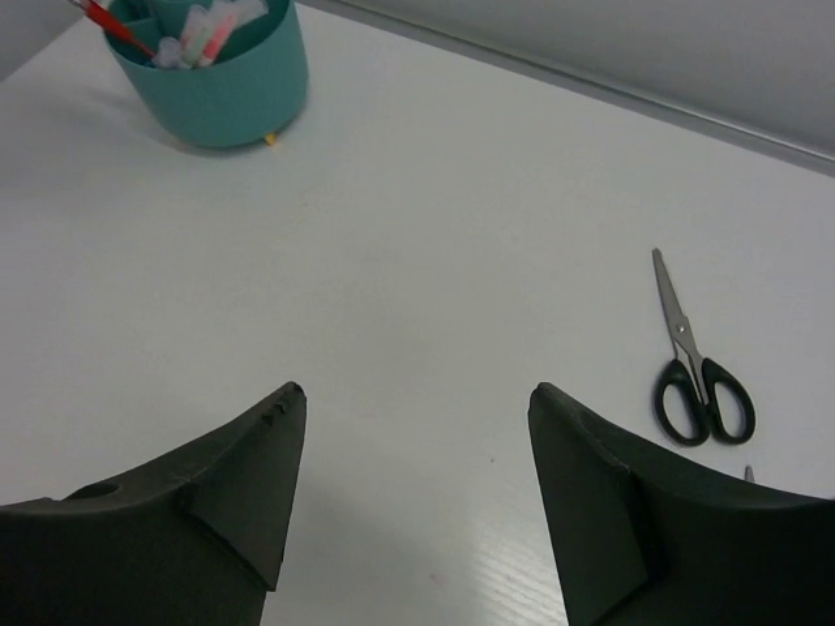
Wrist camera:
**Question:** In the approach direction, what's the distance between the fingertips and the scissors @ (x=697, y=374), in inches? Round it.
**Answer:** 5 in.

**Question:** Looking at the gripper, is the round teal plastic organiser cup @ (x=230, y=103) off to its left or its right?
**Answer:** Left, as far as I can tell.

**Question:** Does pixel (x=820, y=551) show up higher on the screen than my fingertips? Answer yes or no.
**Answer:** No.

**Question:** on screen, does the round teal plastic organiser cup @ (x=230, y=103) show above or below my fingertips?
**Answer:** In the shot, the round teal plastic organiser cup @ (x=230, y=103) is above the fingertips.

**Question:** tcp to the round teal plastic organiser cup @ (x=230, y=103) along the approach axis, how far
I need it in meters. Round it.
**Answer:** The round teal plastic organiser cup @ (x=230, y=103) is 0.30 m ahead.

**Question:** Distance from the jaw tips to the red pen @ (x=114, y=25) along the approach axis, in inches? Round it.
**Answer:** About 13 in, forward only.

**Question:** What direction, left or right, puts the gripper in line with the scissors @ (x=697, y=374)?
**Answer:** Right, I think.

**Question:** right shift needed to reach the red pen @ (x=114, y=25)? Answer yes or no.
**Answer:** no

